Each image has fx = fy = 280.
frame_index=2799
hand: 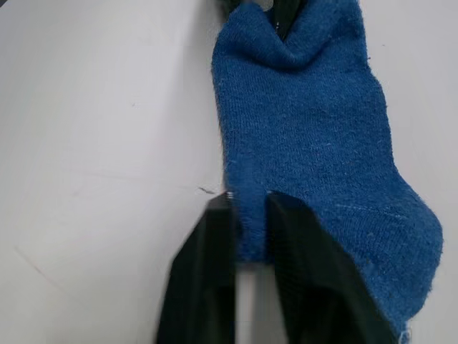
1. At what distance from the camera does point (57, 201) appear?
8.9 centimetres
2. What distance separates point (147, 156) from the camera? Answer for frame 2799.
10.1 centimetres
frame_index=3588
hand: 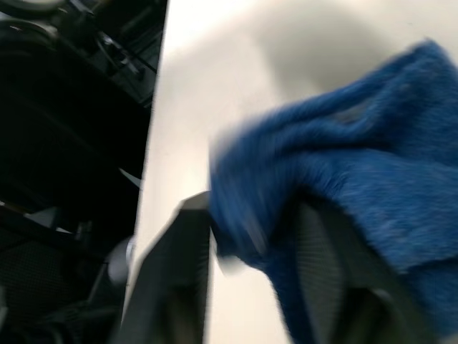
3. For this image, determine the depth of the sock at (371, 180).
7.1 centimetres
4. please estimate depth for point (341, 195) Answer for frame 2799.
10.6 centimetres
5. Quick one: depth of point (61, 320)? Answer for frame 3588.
26.1 centimetres
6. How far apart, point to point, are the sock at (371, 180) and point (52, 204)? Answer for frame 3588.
60.5 centimetres
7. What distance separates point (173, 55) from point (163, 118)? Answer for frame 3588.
9.3 centimetres
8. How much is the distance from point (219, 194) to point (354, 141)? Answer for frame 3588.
4.2 centimetres
